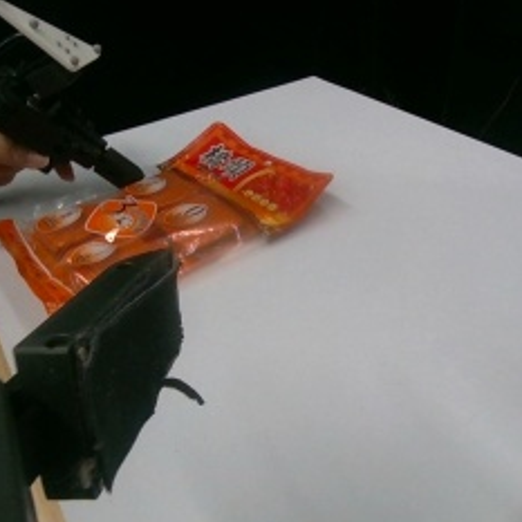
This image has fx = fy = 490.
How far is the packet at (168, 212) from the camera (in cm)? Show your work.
Real size: about 23.9 cm
Endpoints: (23, 276), (286, 161)
Size in the image = sqrt((286 - 23)^2 + (276 - 161)^2) = 287 px
Distance = focal length * real size / size in the image = 490 * 23.9 / 287 = 40.8 cm
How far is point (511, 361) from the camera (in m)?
0.306
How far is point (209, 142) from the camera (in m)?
0.500
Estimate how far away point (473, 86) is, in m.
1.540
